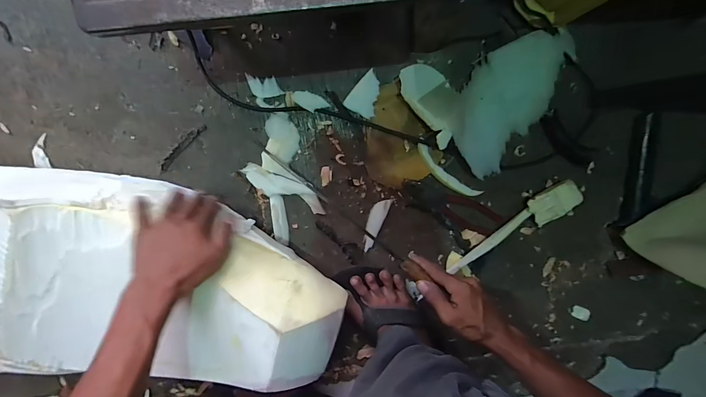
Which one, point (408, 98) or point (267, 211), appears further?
point (267, 211)

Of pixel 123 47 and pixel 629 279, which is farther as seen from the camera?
pixel 629 279

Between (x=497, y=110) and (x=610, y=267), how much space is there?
0.396 meters

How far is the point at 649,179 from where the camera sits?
1.856 feet

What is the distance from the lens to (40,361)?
45.4 centimetres

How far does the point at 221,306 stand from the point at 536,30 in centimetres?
62.9

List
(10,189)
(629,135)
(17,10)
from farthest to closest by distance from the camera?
(629,135) > (17,10) > (10,189)

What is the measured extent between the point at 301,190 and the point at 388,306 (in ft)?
0.831

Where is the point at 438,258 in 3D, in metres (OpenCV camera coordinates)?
(0.159, 0.111, 0.593)

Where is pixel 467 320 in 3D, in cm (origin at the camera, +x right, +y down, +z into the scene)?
(15.8, 16.9, 44.2)

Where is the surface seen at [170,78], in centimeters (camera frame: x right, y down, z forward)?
(-28.6, -18.8, 50.0)

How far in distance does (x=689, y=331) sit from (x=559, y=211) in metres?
0.439

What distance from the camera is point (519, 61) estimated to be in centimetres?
52.2

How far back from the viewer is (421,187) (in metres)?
0.560

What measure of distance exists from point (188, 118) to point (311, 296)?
1.120ft

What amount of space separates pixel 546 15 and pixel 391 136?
0.302m

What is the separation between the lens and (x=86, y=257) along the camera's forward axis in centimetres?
43.6

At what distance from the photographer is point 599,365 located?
2.139 ft

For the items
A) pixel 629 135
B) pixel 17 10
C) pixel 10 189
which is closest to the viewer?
pixel 10 189

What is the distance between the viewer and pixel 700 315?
665 millimetres

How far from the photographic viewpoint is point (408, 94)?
484 millimetres

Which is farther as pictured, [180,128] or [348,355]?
[348,355]

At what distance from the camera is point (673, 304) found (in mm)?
655
